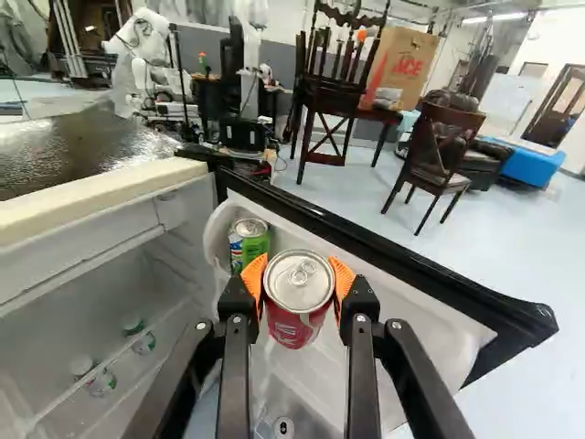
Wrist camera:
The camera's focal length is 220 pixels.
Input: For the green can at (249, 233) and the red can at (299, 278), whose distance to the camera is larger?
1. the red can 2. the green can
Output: 2.
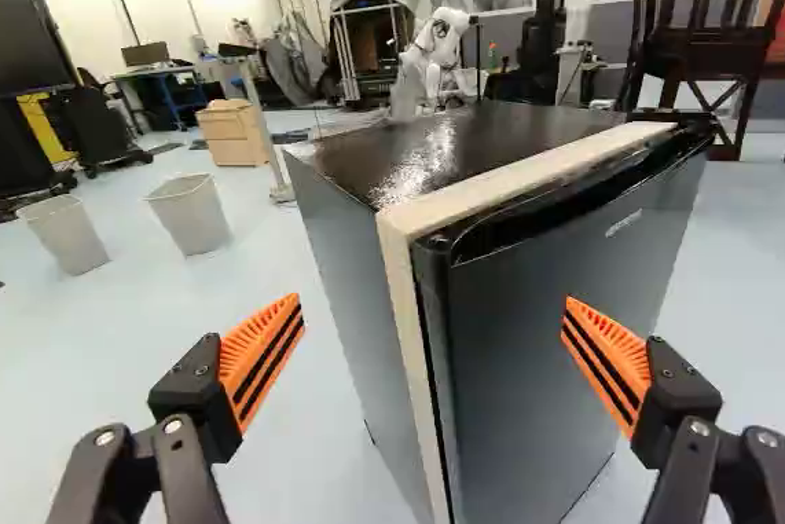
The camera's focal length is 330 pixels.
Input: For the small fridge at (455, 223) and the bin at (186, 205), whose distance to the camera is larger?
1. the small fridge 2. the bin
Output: 2.
